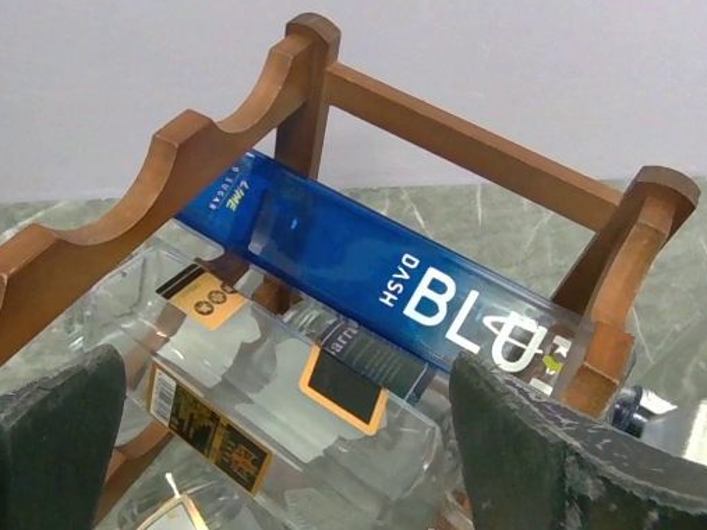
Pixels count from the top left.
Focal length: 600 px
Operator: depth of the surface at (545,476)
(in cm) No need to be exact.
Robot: 9 cm
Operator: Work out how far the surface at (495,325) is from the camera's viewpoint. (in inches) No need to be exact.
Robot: 12 in
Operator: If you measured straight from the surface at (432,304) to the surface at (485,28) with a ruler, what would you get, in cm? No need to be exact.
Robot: 35 cm
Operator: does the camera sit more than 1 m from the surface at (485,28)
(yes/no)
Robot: No
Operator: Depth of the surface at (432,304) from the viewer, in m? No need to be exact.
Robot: 0.32 m
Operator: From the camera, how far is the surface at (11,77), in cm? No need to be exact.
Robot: 49 cm
